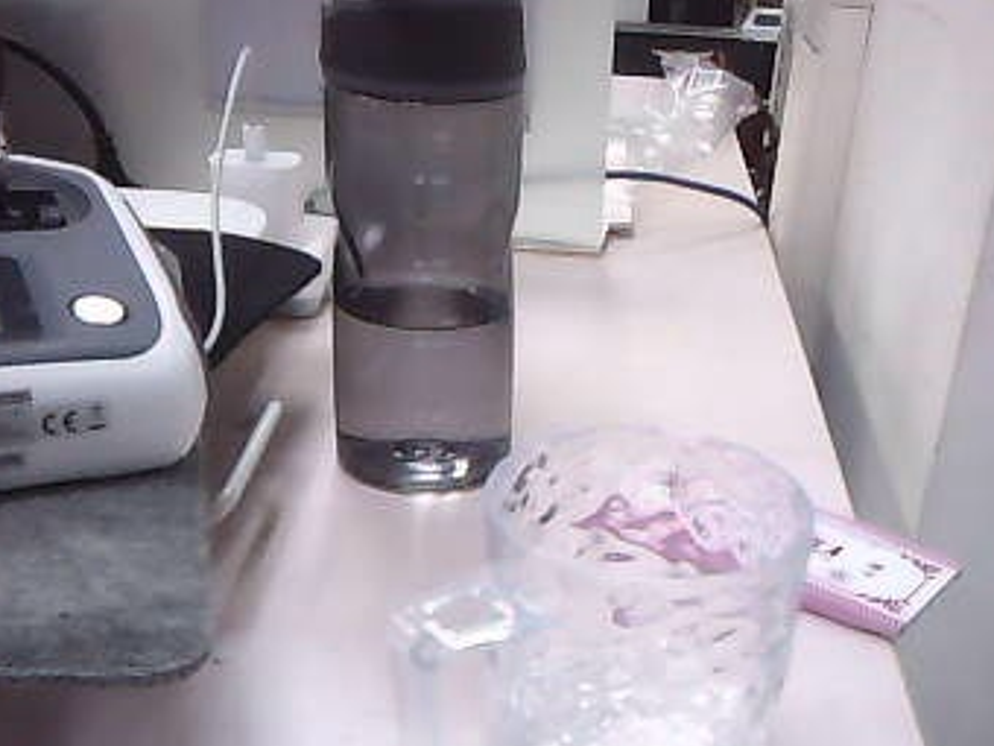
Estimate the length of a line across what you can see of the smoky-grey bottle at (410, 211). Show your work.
True size ≈ 6.3 cm
Opposite edges: (334, 206), (512, 219)
Size in the image = √((512 - 334)² + (219 - 206)²) = 178 px
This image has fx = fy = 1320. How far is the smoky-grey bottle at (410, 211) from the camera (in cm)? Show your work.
Distance = focal length · true size / size in the image = 1320 · 6.3 / 178 = 46.7 cm
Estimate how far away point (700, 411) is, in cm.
59.5
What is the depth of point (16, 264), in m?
0.374
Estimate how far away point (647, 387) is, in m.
0.616
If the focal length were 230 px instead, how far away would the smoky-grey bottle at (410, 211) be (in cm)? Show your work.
Distance = focal length · true size / size in the image = 230 · 6.3 / 178 = 8.1 cm
